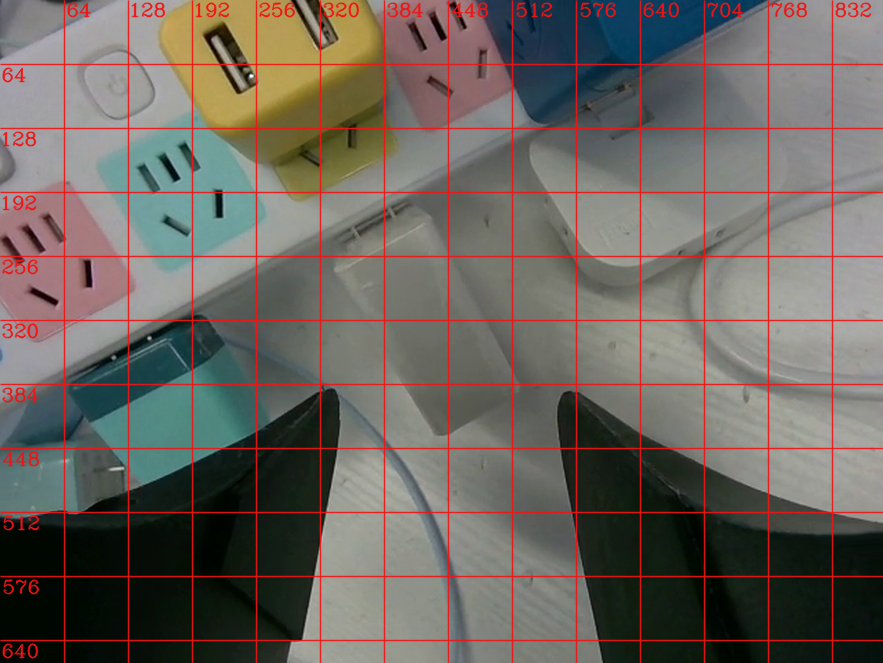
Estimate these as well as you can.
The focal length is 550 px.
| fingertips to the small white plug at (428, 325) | 23 millimeters |
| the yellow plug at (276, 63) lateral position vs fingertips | 32 millimeters left |
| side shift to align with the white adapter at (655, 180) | 60 millimeters right |
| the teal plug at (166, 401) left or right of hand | left |
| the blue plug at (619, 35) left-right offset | 31 millimeters right |
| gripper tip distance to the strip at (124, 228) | 99 millimeters |
